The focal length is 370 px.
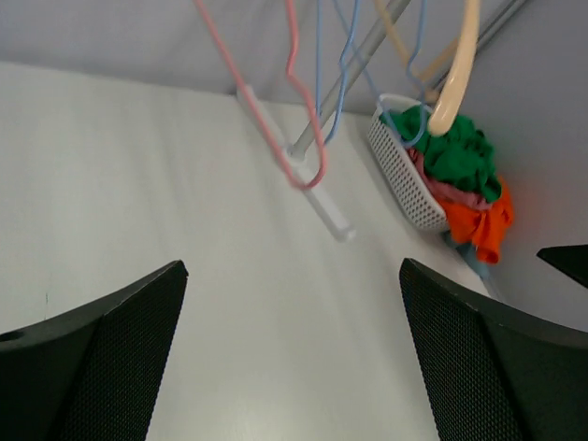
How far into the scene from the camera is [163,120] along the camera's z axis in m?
0.609

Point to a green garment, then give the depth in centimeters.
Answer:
[456, 155], 69.8 centimeters

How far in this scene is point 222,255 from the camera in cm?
52.5

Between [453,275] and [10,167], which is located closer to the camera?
[10,167]

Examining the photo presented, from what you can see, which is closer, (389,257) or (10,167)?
(10,167)

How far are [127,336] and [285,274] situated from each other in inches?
18.24

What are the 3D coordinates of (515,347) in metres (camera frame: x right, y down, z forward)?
(0.044, 0.025, 0.071)

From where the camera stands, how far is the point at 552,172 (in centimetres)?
77.0

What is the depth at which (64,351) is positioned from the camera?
2.82 inches

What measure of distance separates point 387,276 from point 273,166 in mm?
286

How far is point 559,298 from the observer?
773 mm

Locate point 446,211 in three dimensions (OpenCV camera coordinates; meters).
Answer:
(0.299, -0.017, 0.714)

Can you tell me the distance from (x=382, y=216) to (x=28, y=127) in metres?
0.607

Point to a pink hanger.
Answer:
(263, 127)

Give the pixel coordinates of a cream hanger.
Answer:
(458, 80)

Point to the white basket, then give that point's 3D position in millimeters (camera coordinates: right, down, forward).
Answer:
(400, 178), at (228, -89, 781)

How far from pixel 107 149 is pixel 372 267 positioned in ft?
1.538

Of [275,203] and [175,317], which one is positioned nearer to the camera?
[175,317]

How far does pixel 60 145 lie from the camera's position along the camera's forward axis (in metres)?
0.502

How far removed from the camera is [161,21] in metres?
0.576

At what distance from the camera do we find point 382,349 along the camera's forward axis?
1.853ft
